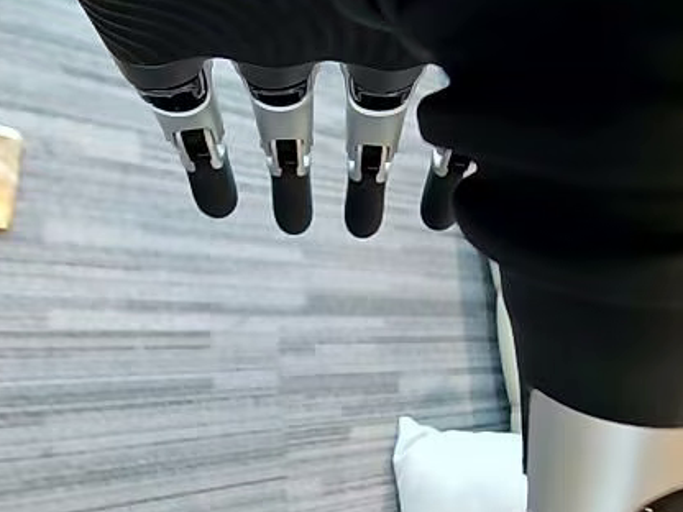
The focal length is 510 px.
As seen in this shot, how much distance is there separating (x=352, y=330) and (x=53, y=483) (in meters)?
0.415

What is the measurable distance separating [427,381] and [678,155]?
766mm

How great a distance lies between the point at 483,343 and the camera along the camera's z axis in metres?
0.864

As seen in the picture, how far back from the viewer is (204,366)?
0.608m

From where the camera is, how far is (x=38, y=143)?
0.574 meters

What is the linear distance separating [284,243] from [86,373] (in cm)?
30.3

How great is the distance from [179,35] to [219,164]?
0.075 m

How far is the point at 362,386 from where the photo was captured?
71.9cm

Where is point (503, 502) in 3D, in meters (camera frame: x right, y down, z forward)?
(0.198, 0.301, 0.597)

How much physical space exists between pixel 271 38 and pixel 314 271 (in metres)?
0.643

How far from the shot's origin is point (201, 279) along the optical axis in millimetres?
634

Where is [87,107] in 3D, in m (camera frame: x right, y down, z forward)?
(-0.294, -0.170, 0.615)

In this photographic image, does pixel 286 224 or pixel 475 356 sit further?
pixel 475 356

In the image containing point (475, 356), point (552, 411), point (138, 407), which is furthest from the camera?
point (475, 356)

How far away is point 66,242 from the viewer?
0.561 m

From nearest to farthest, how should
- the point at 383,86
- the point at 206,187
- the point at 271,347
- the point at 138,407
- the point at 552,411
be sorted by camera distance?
the point at 552,411 < the point at 383,86 < the point at 206,187 < the point at 138,407 < the point at 271,347

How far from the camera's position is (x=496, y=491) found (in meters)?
0.606

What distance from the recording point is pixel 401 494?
0.702 metres

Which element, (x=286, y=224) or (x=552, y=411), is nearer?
(x=552, y=411)

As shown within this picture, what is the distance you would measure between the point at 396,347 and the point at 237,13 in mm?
715

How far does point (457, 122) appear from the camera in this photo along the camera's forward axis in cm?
6.4

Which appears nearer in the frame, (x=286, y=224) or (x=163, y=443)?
(x=286, y=224)

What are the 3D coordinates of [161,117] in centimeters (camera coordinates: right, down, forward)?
(-4.8, -3.6, 14.1)
